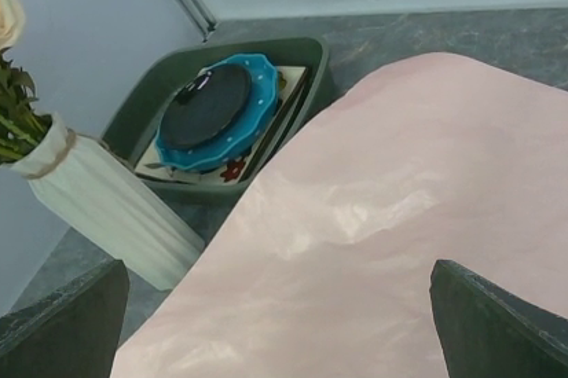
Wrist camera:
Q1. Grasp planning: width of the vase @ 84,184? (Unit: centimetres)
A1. 8 cm.

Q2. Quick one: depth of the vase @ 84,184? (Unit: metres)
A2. 0.51 m.

